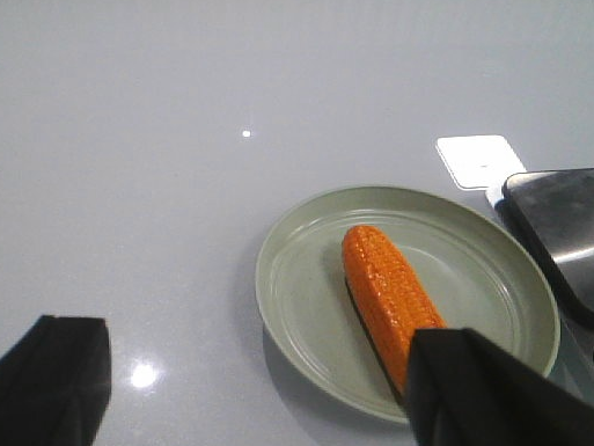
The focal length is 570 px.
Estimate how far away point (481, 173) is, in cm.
50.8
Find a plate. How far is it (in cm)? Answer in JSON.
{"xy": [485, 285], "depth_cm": 40.7}
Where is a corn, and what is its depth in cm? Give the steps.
Position in the image: (393, 302)
Edges: (362, 318), (421, 286)
Span in pixels = √((421 - 362)² + (318 - 286)²) = 67 px
Physical span ≈ 4.3 cm
Distance from the camera = focal length × physical span / span in pixels = 570 × 4.3 / 67 = 36.6 cm
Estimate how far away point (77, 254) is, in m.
0.425
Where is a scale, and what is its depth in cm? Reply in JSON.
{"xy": [570, 218], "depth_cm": 41.7}
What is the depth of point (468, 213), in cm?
42.9
